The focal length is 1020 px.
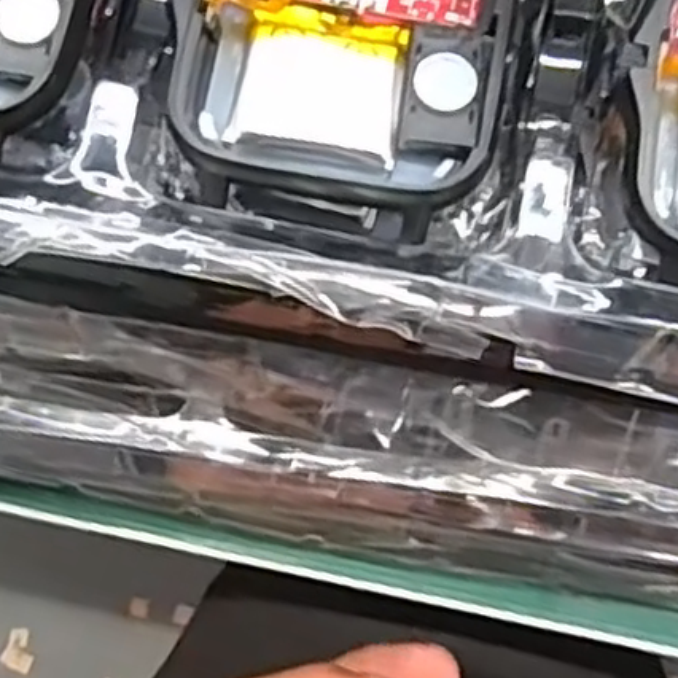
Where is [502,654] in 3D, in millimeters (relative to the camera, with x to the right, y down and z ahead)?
(46, 88, 301)

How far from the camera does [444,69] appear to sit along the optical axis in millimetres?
115

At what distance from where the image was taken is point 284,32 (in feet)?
0.387

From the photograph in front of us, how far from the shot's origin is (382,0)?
0.388 ft

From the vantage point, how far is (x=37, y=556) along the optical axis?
939mm

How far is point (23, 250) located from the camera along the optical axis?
11.8 cm

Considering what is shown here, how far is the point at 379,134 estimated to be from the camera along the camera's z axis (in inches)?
4.56

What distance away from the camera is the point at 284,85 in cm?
11.7

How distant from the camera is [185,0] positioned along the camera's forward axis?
114 mm

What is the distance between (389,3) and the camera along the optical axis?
11.8 centimetres
